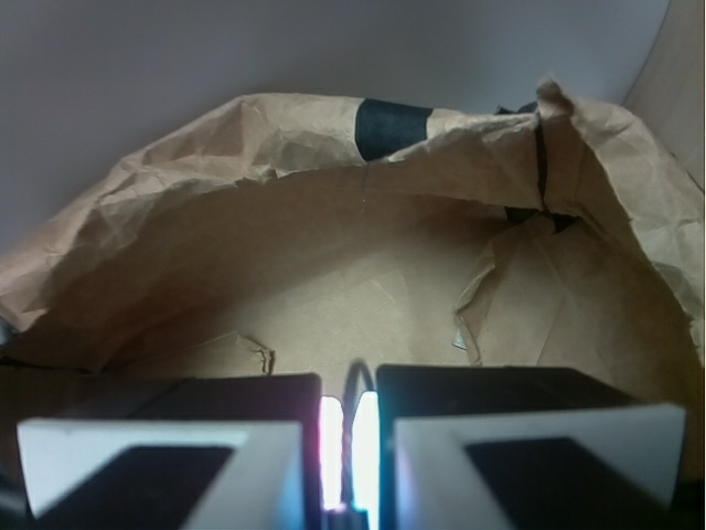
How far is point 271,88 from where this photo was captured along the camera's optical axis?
4.97 inches

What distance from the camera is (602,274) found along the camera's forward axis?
151mm

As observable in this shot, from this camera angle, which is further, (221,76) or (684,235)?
(221,76)

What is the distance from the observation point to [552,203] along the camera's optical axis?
117 mm

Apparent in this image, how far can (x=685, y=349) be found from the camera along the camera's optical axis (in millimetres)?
130

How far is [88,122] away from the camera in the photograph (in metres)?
0.118

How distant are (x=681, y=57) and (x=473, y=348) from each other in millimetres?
163

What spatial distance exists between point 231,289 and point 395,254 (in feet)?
0.291

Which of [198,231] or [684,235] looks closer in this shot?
[684,235]

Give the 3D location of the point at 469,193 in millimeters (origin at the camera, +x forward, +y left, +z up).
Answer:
(127, -47, 27)

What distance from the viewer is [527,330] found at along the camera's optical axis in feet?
0.541

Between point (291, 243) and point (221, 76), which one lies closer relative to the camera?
point (221, 76)

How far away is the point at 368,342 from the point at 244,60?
0.432 ft

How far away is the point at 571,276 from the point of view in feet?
0.523

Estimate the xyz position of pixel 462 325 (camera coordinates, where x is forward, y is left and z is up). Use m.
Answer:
(0.170, -0.060, -0.026)

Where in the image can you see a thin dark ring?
[352,381]

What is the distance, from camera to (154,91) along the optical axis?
0.379 feet

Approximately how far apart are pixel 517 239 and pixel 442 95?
0.247 feet
